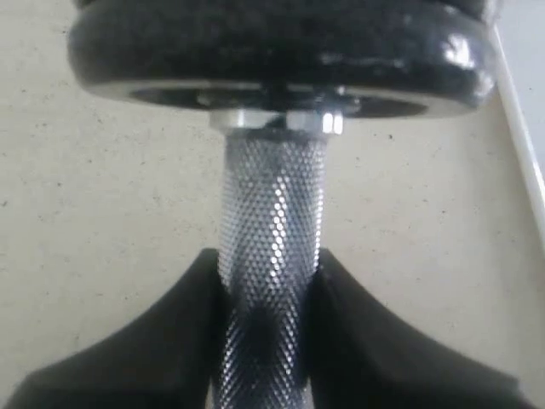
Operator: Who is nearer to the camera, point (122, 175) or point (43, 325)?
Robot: Closer: point (43, 325)
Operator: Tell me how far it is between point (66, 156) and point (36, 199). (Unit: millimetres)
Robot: Around 22 mm, point to point.
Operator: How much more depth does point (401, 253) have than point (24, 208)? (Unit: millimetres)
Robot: About 52 mm further away.
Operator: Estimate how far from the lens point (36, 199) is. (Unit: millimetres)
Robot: That's 170 mm.
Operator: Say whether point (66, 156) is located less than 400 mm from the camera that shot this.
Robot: Yes.
